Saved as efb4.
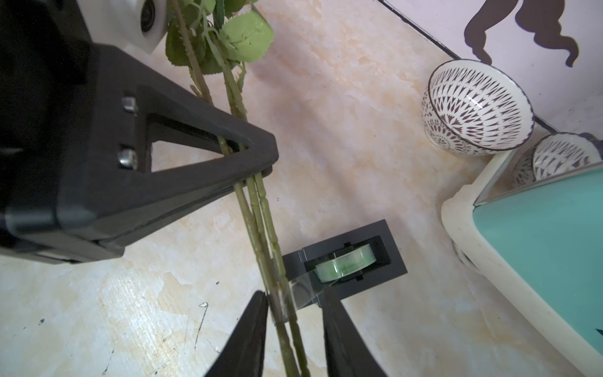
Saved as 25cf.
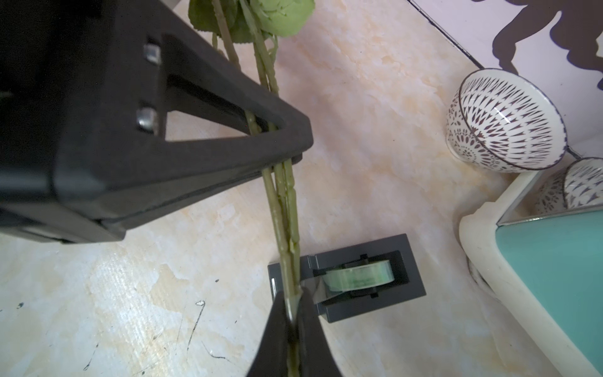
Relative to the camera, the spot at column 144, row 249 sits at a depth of twenty centimetres.
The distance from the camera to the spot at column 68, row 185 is four centimetres.
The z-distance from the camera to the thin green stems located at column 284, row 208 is nine centimetres.
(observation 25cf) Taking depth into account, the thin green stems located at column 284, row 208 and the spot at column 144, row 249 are eighteen centimetres apart.
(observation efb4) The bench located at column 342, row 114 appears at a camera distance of twenty-nine centimetres.
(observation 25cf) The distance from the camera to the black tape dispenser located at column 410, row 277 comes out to sixteen centimetres.
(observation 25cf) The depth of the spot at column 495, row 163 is twenty-one centimetres.
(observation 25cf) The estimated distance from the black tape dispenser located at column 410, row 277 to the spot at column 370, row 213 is eight centimetres.
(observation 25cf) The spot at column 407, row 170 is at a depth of twenty-five centimetres.
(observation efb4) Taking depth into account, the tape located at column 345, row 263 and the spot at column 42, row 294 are twenty-eight centimetres apart.
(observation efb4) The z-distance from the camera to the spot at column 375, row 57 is thirty-three centimetres.
